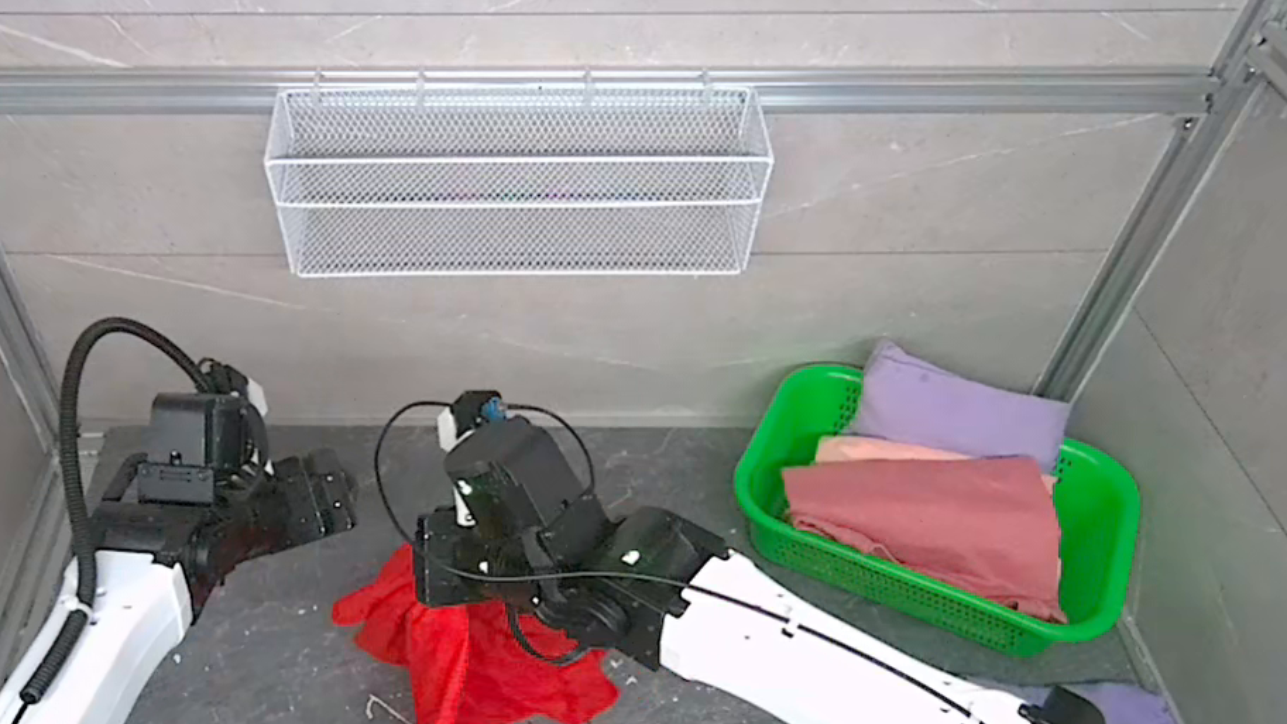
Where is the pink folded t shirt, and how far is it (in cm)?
(987, 531), 100.4 cm
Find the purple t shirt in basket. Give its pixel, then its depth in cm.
(902, 397), 109.3 cm
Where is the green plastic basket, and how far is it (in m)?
(1097, 504), 1.057 m
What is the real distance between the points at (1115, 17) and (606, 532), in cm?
71.3
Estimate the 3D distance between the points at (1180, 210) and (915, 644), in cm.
49.9
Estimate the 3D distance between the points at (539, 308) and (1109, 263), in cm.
60.2
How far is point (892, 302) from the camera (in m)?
1.139
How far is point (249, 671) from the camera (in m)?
1.020
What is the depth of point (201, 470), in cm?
66.0
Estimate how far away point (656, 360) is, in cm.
120.2
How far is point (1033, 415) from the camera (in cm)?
107.3
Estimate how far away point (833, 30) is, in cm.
90.4
